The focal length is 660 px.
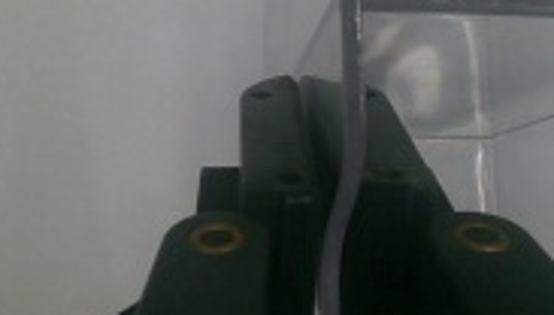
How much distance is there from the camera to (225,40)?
0.665 ft

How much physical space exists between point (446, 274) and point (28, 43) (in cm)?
15.6

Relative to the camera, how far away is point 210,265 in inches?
2.70

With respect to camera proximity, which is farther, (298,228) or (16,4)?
(16,4)

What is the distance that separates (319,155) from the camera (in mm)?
86

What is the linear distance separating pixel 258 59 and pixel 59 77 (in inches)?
2.39

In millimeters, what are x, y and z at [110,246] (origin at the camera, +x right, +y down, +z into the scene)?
(-47, 25, 185)

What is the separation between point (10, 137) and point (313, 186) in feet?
0.432

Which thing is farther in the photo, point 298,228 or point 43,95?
point 43,95

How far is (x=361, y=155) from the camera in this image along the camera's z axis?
3.05 inches

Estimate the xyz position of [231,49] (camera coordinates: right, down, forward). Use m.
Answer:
(-0.014, -0.034, 0.203)

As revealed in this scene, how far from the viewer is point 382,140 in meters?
0.084

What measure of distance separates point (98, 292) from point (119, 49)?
0.230 ft

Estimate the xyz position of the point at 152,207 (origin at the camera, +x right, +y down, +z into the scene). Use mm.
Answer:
(-36, 14, 190)

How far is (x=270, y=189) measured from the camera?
0.251ft

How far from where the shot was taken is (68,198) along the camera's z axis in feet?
0.606

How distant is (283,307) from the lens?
0.077 metres

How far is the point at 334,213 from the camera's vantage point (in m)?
0.077

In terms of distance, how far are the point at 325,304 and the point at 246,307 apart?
0.71 inches

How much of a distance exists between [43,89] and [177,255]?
13.4cm
